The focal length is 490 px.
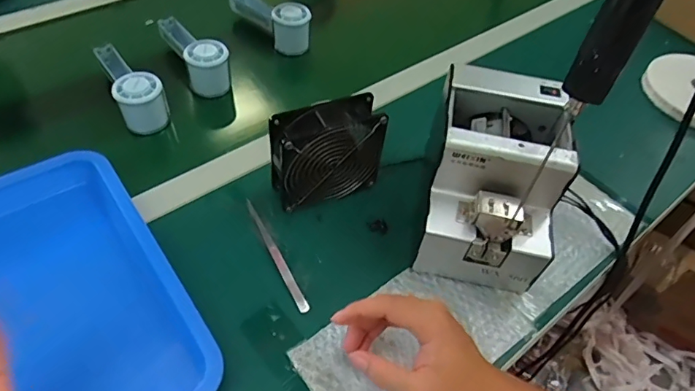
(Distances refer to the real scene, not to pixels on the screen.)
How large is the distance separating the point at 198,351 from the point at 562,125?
1.333 feet

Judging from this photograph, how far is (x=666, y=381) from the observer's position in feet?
4.042

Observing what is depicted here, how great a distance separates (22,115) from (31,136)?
0.176ft

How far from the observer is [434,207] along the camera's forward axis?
48.2cm

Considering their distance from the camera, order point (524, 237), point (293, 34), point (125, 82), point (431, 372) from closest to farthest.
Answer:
point (431, 372) < point (524, 237) < point (125, 82) < point (293, 34)

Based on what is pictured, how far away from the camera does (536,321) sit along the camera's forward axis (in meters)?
0.507

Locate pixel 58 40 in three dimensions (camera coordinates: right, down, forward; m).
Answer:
(-0.717, -0.385, 1.220)

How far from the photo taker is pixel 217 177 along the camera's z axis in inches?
24.02

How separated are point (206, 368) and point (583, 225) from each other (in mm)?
448

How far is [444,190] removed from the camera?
0.492m

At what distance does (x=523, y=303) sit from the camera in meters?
0.517

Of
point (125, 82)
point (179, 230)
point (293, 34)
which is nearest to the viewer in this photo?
point (179, 230)

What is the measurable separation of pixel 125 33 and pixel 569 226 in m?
1.134

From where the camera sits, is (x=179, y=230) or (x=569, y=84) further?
(x=179, y=230)

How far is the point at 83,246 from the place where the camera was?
19.94 inches

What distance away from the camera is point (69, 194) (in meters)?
0.534

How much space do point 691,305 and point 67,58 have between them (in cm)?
163.3

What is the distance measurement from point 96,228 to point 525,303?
459 mm

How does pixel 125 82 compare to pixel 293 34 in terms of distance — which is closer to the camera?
pixel 125 82

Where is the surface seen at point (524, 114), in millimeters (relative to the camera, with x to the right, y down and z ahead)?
(184, -85, 513)

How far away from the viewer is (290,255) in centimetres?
52.7

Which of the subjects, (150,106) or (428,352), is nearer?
(428,352)

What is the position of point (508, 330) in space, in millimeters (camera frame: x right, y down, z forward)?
(162, 136, 496)
